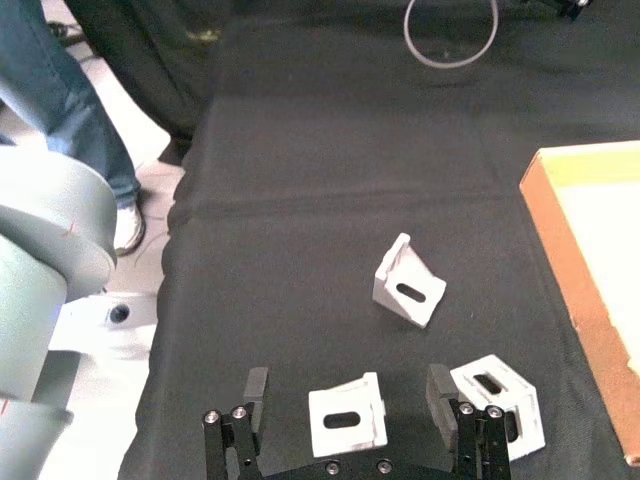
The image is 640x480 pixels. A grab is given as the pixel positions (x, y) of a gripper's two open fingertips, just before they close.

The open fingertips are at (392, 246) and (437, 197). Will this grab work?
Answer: No

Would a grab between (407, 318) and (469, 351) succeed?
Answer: No

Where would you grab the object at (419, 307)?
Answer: [[378, 315], [424, 254]]

